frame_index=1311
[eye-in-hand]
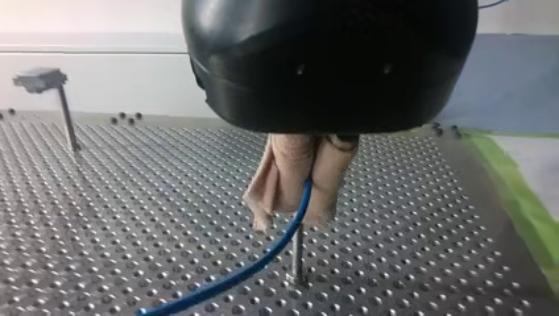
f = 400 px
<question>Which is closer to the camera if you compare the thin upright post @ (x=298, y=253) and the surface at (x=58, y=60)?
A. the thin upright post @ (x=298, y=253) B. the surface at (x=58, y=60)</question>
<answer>A.</answer>
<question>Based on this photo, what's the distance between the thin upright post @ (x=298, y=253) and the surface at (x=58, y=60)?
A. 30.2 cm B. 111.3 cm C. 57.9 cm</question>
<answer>B.</answer>
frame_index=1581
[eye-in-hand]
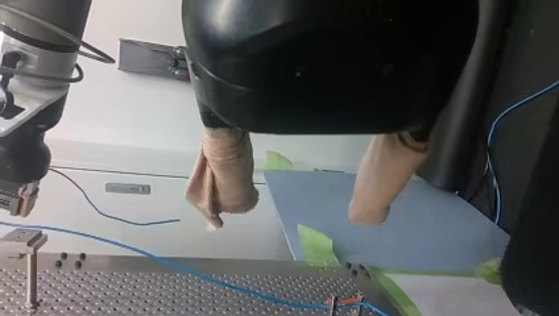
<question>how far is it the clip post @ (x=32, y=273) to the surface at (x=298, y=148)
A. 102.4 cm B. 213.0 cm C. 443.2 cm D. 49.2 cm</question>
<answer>A.</answer>
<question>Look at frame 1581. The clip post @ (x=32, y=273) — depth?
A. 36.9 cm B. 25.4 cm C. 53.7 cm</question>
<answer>C.</answer>
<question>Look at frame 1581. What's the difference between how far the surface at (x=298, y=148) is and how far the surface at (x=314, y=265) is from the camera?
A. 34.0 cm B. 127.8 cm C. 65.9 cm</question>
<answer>C.</answer>
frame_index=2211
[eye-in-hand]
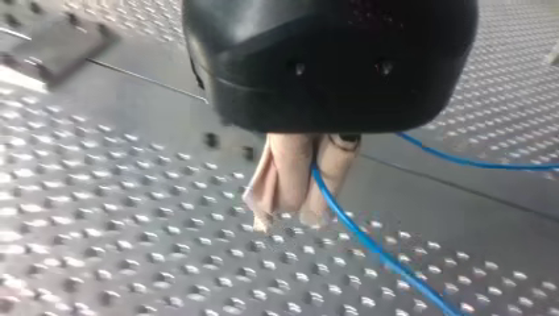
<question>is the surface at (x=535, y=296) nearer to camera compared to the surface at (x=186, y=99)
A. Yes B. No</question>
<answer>A.</answer>
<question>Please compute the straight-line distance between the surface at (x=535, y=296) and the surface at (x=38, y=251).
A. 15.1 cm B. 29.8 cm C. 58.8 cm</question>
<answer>B.</answer>
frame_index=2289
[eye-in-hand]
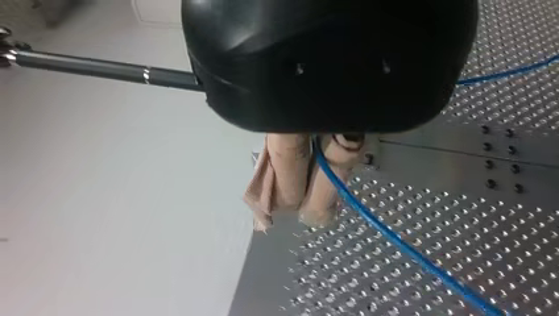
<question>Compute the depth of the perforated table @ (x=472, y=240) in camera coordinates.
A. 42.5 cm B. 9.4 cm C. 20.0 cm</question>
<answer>A.</answer>
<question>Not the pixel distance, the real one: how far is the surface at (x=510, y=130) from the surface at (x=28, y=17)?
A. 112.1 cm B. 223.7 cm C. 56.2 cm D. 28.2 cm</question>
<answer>B.</answer>
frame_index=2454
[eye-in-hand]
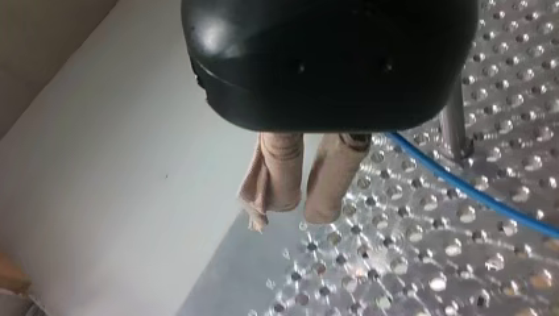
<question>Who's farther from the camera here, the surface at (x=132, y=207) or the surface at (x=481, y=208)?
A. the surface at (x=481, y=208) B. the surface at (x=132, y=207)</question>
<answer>B.</answer>
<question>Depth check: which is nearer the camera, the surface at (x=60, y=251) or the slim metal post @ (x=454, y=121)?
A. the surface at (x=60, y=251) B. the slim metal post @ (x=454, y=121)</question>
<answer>B.</answer>
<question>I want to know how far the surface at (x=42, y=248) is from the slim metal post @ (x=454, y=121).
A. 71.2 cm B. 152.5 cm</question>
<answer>B.</answer>
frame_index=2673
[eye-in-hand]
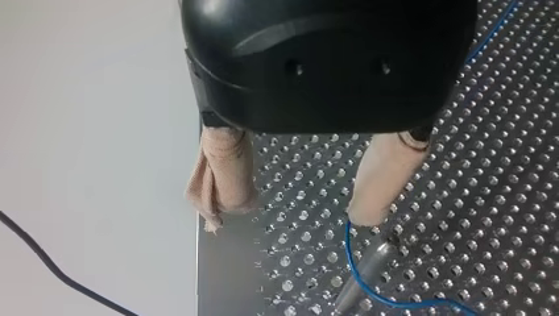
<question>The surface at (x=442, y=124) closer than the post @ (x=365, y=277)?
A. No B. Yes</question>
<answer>A.</answer>
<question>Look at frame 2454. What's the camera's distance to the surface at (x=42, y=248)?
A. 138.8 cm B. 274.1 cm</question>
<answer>A.</answer>
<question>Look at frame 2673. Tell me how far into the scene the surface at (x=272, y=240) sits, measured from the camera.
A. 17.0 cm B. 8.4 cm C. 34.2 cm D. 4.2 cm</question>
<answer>C.</answer>
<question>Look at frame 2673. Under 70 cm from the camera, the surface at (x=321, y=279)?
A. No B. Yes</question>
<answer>B.</answer>
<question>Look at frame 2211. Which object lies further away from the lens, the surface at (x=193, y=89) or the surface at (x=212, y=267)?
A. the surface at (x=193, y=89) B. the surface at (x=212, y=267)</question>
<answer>A.</answer>
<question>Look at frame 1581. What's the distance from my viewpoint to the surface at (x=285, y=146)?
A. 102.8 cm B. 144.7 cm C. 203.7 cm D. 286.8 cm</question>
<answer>B.</answer>
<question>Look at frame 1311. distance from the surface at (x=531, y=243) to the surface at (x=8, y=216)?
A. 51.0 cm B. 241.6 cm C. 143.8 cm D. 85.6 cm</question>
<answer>A.</answer>
